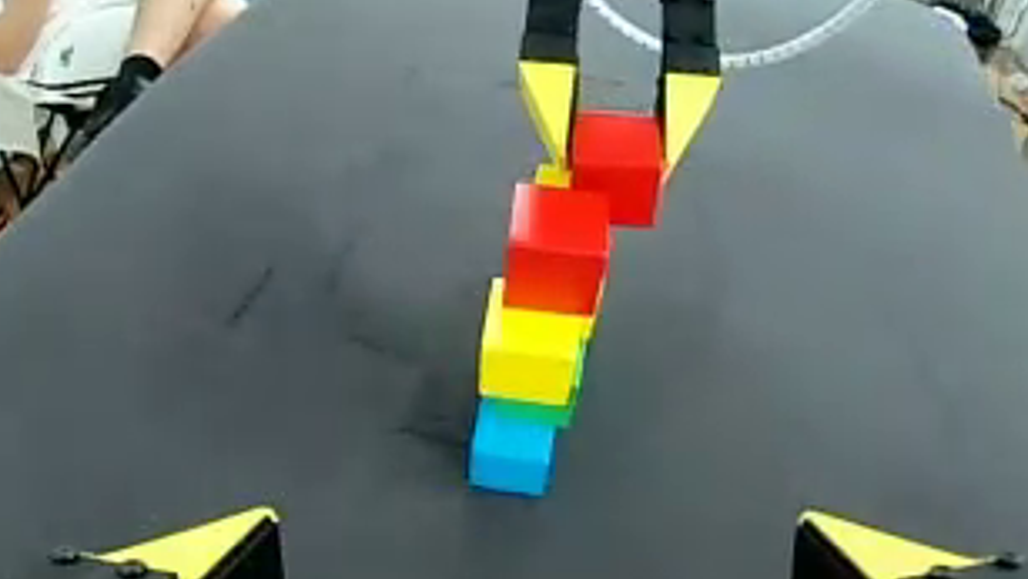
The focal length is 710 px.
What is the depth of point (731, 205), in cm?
41.7
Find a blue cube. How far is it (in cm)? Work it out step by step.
Pixel: (514, 450)
Endpoints: (472, 441), (555, 455)
Size in pixels = sqrt((555 - 472)**2 + (455 - 441)**2) = 84 px
Physical size ~ 3.2 cm
Distance = focal length * physical size / size in pixels = 710 * 3.2 / 84 = 27.0 cm
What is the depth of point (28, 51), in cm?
98.7
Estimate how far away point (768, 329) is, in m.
0.354
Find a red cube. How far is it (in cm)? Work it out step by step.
Pixel: (617, 152)
Endpoints: (616, 115), (616, 225)
Size in pixels = 225 - 115 = 110 px
Physical size ~ 3.9 cm
Distance = focal length * physical size / size in pixels = 710 * 3.9 / 110 = 25.2 cm
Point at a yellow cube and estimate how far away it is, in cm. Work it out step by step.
Pixel: (527, 349)
Endpoints: (484, 336), (579, 355)
Size in pixels = sqrt((579 - 484)**2 + (355 - 336)**2) = 97 px
Physical size ~ 3.1 cm
Distance = focal length * physical size / size in pixels = 710 * 3.1 / 97 = 22.7 cm
